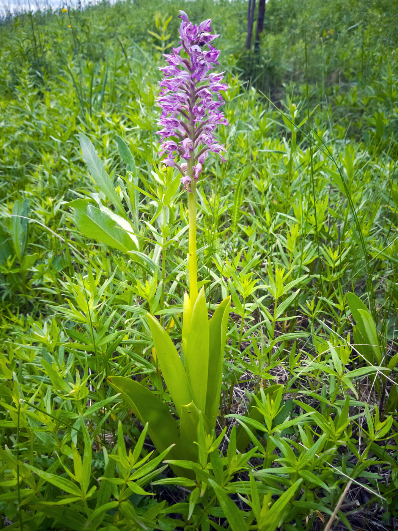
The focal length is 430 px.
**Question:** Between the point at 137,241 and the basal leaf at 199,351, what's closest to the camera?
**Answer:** It's the basal leaf at 199,351.

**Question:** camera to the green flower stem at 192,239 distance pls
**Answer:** Its depth is about 0.34 m.

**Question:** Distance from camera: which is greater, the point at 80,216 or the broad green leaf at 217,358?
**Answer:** The point at 80,216.

